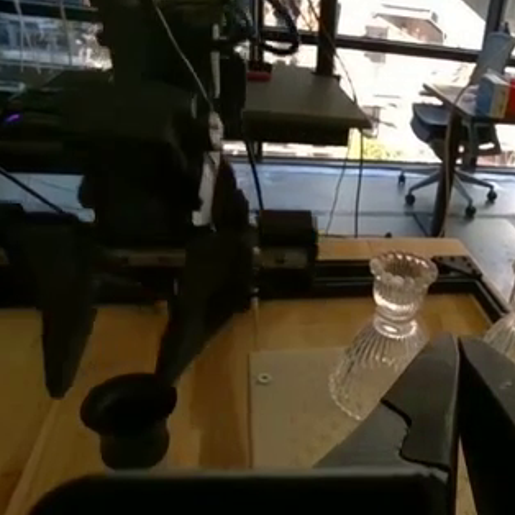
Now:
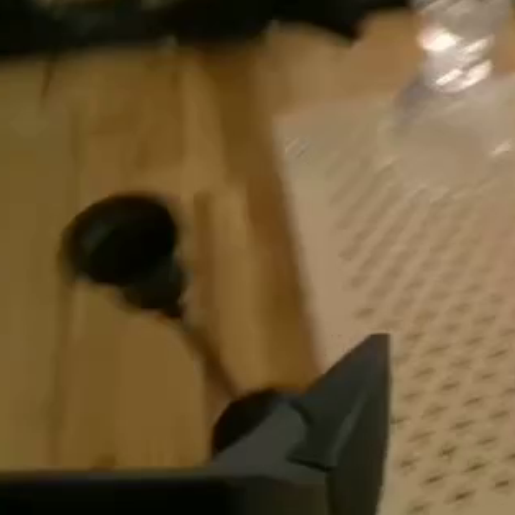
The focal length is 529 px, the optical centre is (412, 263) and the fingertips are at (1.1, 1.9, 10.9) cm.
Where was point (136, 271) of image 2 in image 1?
[130, 430]
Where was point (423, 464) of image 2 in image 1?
out of view
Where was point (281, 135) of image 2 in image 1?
[252, 367]
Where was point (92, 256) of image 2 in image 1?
[102, 413]
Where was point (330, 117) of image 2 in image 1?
[295, 355]
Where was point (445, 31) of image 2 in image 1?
[388, 295]
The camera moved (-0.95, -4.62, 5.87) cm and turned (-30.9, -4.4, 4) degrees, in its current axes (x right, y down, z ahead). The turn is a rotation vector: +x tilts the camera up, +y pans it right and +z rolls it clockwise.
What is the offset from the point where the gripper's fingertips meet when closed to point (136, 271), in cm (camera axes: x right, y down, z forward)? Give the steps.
Match in image 1: (130, 430)
Lens distortion: small
With the camera's turn undone = (130, 430) rotated by (30.9, 4.4, -4) degrees = (189, 154)
Shift in y = 154 - 271 = -117 px
Pixels from centre = 154 - 263 = -109 px
Depth = (focal length * move down - pixels from centre * move ahead) / shift = (529 * (-4.62) - (-109) * 5.87) / (-117) = (-2443.98 - (-639.83)) / (-117) = -1804.15 / (-117) = 15.4 cm
Right of the camera = (x - centre x) * depth / focal length = (136 - 412) * 15.4 / 529 = -8.0 cm
Down from the camera = (y - centre y) * depth / focal length = (271 - 263) * 15.4 / 529 = 0.2 cm
Offset = (right, down, depth) - fingertips = (-8.0, 0.2, 15.4) - (1.1, 1.9, 10.9) = (-9.1, -1.7, 4.5) cm
Would the fingertips close on that exact spot? no
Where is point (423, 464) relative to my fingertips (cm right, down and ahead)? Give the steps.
Match in image 1: out of view, so can't triangulate
Depth by eye: about 19.3 cm
Right of the camera = (x - centre x) * depth / focal length = (423 - 412) * 19.3 / 529 = 0.4 cm
Down from the camera = (y - centre y) * depth / focal length = (464 - 263) * 19.3 / 529 = 7.3 cm
Offset = (right, down, depth) - fingertips = (0.4, 7.3, 19.3) - (1.1, 1.9, 10.9) = (-0.7, 5.4, 8.4) cm
Would the fingertips close on that exact spot? no
